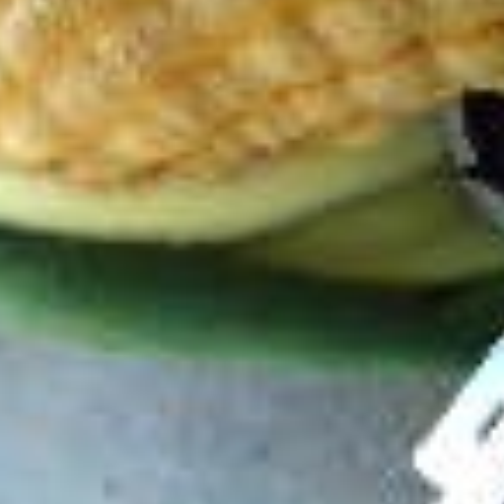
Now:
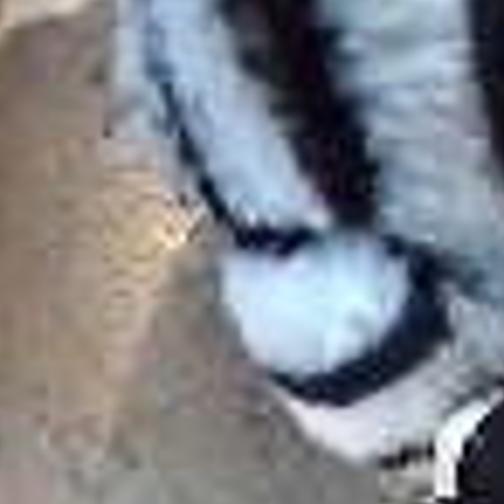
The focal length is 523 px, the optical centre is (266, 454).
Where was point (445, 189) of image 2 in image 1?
moved
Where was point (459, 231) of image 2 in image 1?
moved
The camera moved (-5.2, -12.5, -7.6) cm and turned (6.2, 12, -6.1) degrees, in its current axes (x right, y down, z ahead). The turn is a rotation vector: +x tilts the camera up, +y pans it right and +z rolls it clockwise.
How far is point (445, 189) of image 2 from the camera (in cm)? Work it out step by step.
Match in image 1: it moved, so can't triangulate
Depth ≈ 3.7 cm
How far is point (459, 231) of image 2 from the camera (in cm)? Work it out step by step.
Match in image 1: it moved, so can't triangulate
Depth ≈ 4.0 cm
